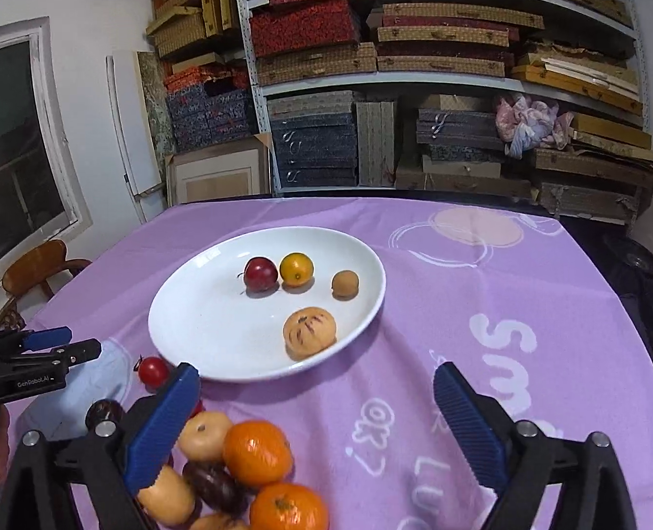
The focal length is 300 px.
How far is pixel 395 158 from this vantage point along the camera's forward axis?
1288 millimetres

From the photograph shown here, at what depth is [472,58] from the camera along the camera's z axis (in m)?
0.893

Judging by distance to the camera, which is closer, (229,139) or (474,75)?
(474,75)

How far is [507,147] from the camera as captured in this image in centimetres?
99.3

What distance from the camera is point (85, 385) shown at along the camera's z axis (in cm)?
23.7

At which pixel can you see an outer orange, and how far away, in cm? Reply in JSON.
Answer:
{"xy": [289, 518], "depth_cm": 11.6}

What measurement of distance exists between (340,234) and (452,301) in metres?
0.163

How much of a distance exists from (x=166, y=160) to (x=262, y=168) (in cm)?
60.7

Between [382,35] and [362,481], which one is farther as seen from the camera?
[382,35]

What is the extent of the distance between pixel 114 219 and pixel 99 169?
0.911ft

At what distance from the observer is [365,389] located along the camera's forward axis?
0.737ft

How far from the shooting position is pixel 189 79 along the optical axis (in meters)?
1.306

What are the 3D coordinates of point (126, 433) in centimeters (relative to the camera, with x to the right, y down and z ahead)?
(-5.5, 4.6, 5.9)

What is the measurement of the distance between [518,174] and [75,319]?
1528 mm

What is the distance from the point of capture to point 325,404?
0.216m

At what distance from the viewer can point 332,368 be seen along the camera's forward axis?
0.247m

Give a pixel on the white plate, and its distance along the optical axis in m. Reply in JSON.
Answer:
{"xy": [193, 324], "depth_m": 0.303}

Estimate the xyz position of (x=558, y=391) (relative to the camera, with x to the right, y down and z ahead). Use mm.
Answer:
(203, 104, 185)

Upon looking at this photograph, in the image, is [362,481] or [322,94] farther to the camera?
[322,94]
